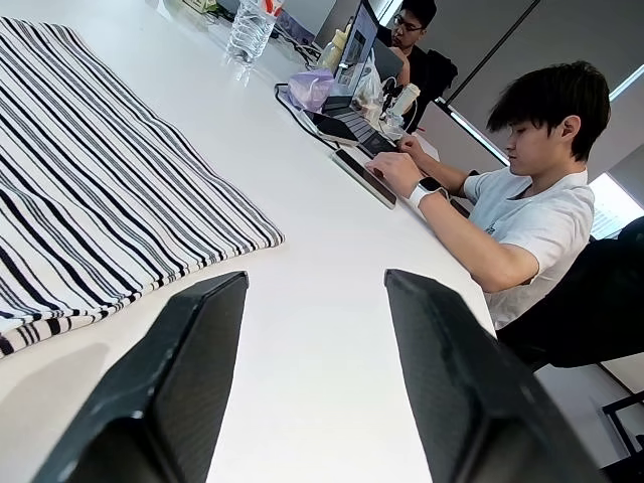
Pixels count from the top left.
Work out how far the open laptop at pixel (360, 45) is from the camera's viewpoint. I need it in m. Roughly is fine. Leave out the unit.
0.73

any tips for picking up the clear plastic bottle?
Grip it gently around the sides so the thin plastic doesn't crumple.

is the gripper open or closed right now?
open, with nothing between the fingers

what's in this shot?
A black two-finger gripper over a white table with a striped cloth on the left, and two people sitting by laptops and other clutter on the far right side.

